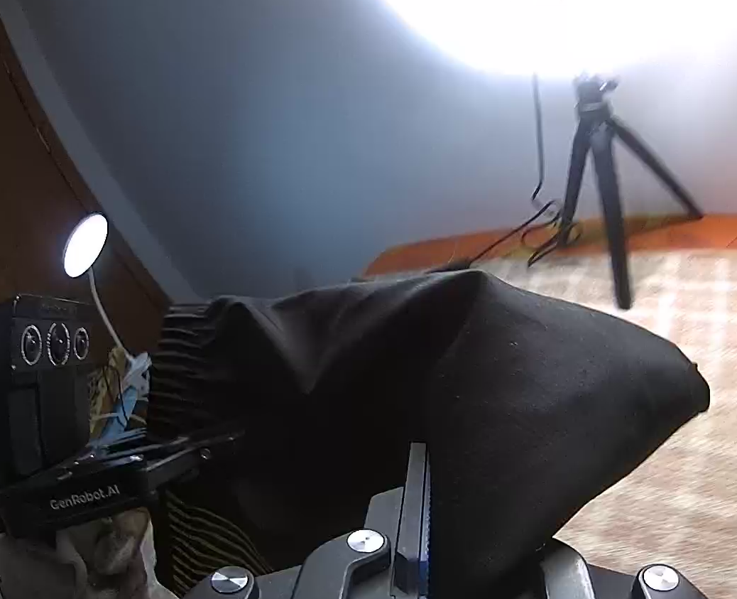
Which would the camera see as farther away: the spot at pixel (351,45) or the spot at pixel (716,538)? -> The spot at pixel (351,45) is deeper.
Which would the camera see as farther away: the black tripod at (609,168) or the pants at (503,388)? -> The black tripod is deeper.
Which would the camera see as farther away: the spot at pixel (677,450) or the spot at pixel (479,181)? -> The spot at pixel (479,181) is deeper.
